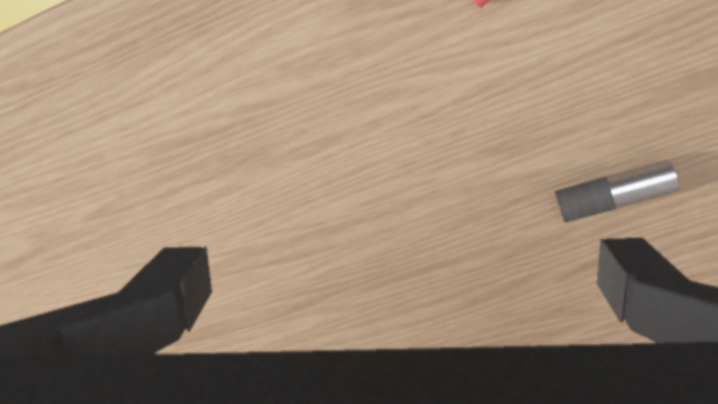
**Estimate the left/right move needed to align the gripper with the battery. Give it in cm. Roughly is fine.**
right by 13 centimeters

